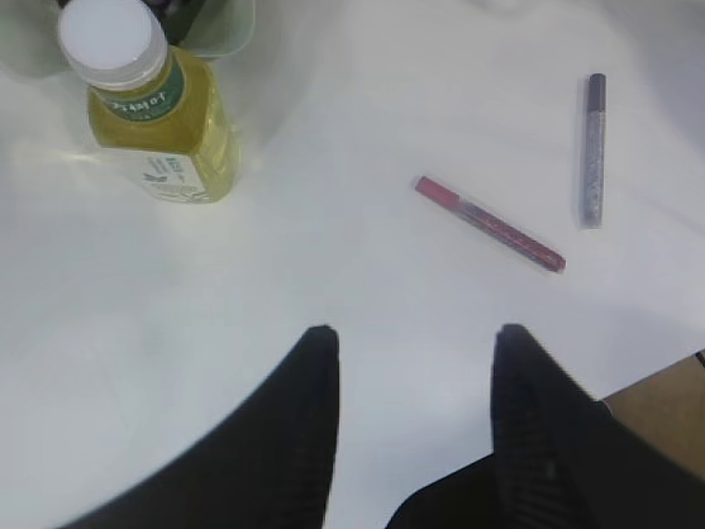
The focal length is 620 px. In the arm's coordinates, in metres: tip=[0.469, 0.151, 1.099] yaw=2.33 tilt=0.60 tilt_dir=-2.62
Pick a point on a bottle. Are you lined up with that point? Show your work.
Bottle: pixel (158, 123)
Spot straight below the gripper: (335, 344)
Gap right in the image ≈ -0.100 m
Gap up in the image ≈ 0.111 m
Image right, in the arm's axes = (cos(yaw), sin(yaw)) = (cos(2.33), sin(2.33)) = (-0.688, 0.725)
Image up, in the arm's axes = (-sin(yaw), cos(yaw)) = (-0.725, -0.688)
Move = gap right × image right + gap up × image up = -0.100 × (-0.688, 0.725) + 0.111 × (-0.725, -0.688) = (-0.012, -0.149) m
Goal = tip + move = (0.469, 0.151) + (-0.012, -0.149) = (0.457, 0.002) m
Length of the move = √((-0.012)² + (-0.149)²) = 0.149 m
Lined up (within 0.02 m)? 0.149 ≥ 0.02, so no
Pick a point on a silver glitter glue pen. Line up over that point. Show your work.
Silver glitter glue pen: pixel (595, 120)
Spot straight below the gripper: (335, 344)
Gap right in the image ≈ 0.206 m
Gap up in the image ≈ 0.182 m
Image right, in the arm's axes = (cos(yaw), sin(yaw)) = (cos(2.33), sin(2.33)) = (-0.688, 0.725)
Image up, in the arm's axes = (-sin(yaw), cos(yaw)) = (-0.725, -0.688)
Move = gap right × image right + gap up × image up = 0.206 × (-0.688, 0.725) + 0.182 × (-0.725, -0.688) = (-0.274, 0.024) m
Goal = tip + move = (0.469, 0.151) + (-0.274, 0.024) = (0.195, 0.175) m
Length of the move = √((-0.274)² + 0.024²) = 0.275 m
Lined up already (within 0.02 m)? 0.275 ≥ 0.02, so no
